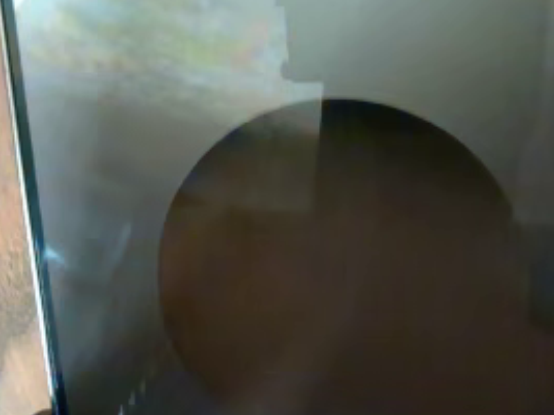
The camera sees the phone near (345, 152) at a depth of 7.7 cm.
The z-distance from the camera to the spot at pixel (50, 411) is 9.3 cm.
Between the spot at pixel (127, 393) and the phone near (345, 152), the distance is 4.2 cm.
